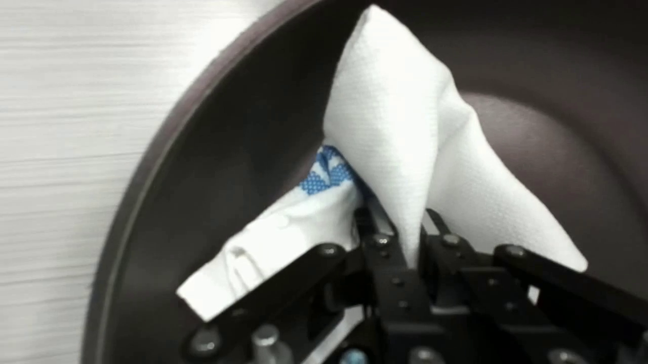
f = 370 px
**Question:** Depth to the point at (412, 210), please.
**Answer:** 0.142 m

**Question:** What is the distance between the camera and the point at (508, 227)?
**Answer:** 0.162 m

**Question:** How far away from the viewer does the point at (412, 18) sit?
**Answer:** 0.173 m

